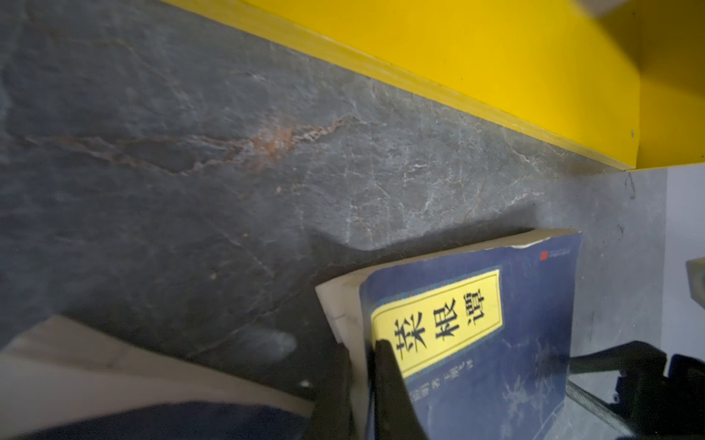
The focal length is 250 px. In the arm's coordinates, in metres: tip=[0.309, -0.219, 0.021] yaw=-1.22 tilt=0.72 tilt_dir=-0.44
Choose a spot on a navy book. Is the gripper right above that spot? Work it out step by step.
Navy book: pixel (471, 309)
Spot straight below the gripper: (354, 360)
Error right in the image ≈ 0.065 m
Error up in the image ≈ 0.008 m
Image right, in the arm's axes = (cos(yaw), sin(yaw)) = (cos(-1.22), sin(-1.22)) = (0.344, -0.939)
Image up, in the arm's axes = (-sin(yaw), cos(yaw)) = (0.939, 0.344)
Move = error right × image right + error up × image up = 0.065 × (0.344, -0.939) + 0.008 × (0.939, 0.344) = (0.030, -0.058) m
New position = tip + move = (0.309, -0.219) + (0.030, -0.058) = (0.339, -0.277) m
Length of the move = √(0.030² + (-0.058)²) = 0.065 m
Lined up (within 0.02 m)? 0.065 ≥ 0.02, so no
